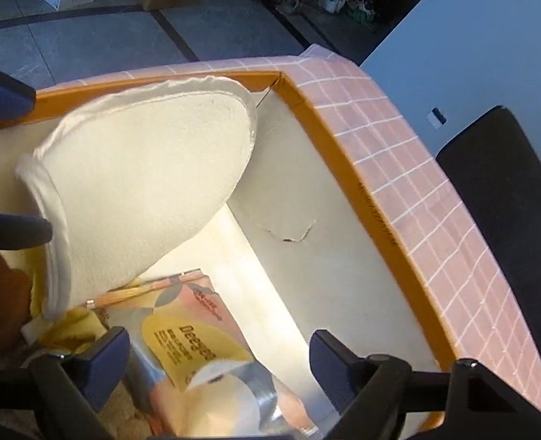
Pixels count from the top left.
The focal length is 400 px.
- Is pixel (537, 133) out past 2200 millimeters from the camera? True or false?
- false
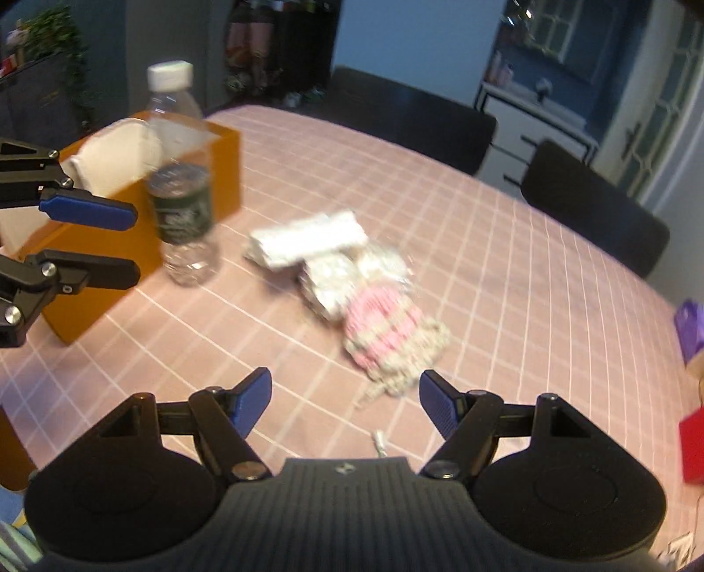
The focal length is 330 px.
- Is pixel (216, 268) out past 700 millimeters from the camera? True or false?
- false
